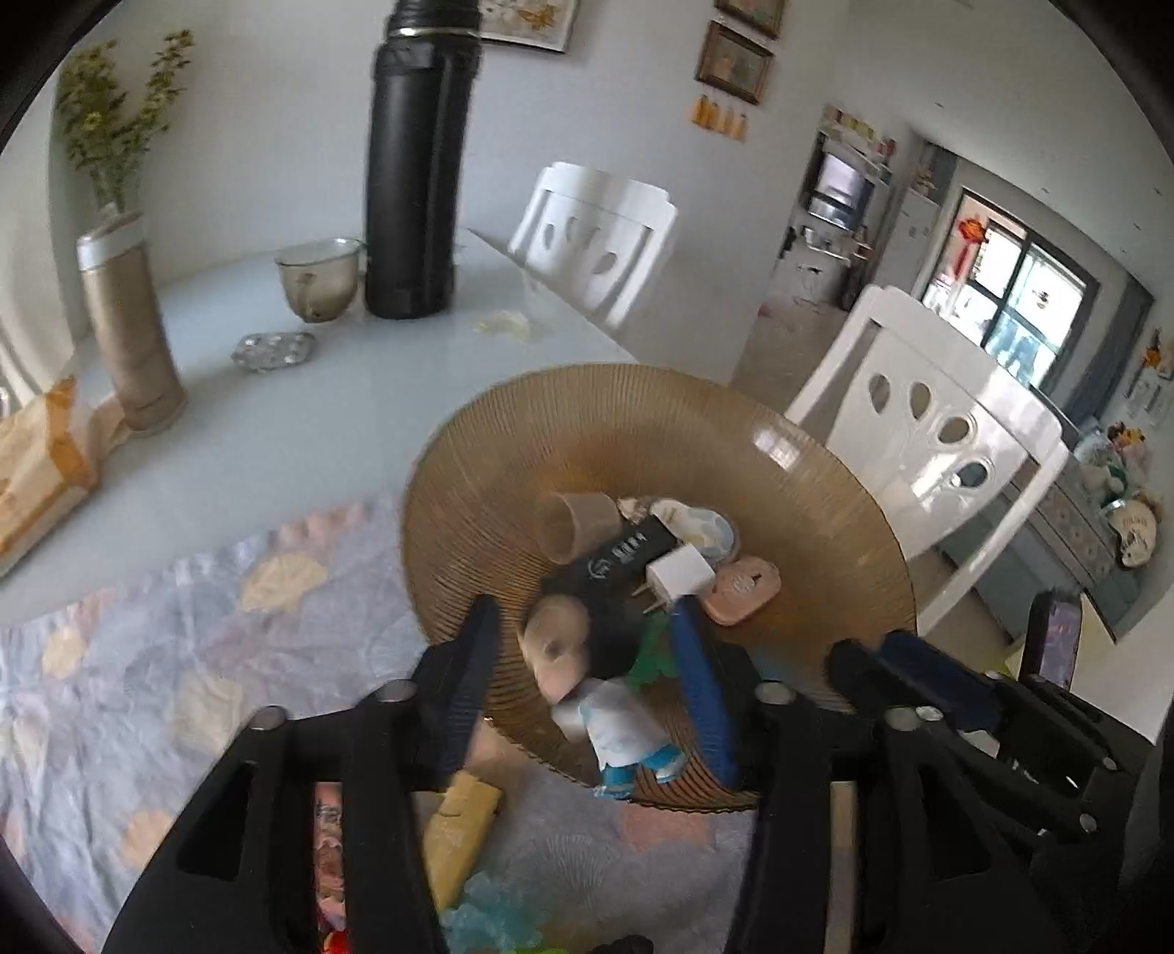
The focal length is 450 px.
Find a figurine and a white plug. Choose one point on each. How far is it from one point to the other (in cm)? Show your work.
Figurine: pixel (587, 674), depth ~ 9.8 cm
White plug: pixel (678, 573), depth ~ 22.4 cm
Offset across the image ~ 4.8 cm
Depth offset = 22.4 - 9.8 = 12.6 cm
Straight-line distance = sqrt(offset across the image**2 + depth offset**2) = sqrt(4.8**2 + 12.6**2) = 13.5 cm
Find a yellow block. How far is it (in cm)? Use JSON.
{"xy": [461, 815], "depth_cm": 14.5}
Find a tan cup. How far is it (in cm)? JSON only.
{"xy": [573, 521], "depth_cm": 23.8}
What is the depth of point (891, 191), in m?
3.04
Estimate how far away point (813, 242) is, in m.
3.16
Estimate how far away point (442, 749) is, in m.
0.07
